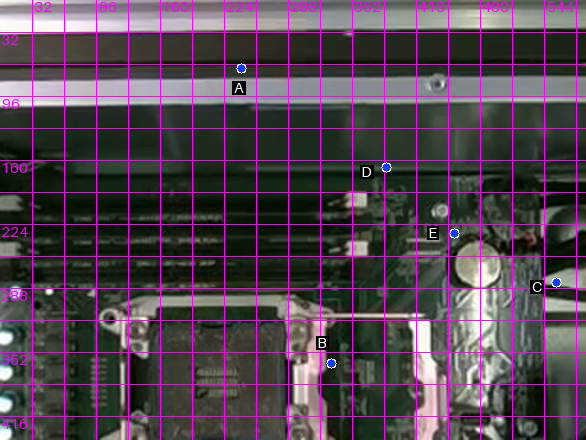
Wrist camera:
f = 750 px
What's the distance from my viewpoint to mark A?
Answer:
18.6 cm
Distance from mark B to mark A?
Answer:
17.6 cm
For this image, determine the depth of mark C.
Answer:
35.8 cm
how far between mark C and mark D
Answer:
10.0 cm
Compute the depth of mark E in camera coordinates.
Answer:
34.0 cm
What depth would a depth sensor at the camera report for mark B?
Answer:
32.8 cm
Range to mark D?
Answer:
32.9 cm
